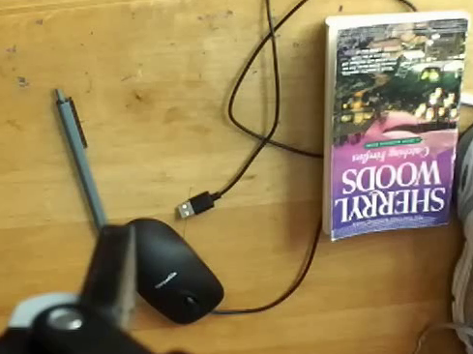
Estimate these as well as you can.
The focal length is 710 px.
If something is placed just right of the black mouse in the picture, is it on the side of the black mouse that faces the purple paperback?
Yes.
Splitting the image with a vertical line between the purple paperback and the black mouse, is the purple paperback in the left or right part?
Right.
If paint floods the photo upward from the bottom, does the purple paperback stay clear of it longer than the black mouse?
Yes.
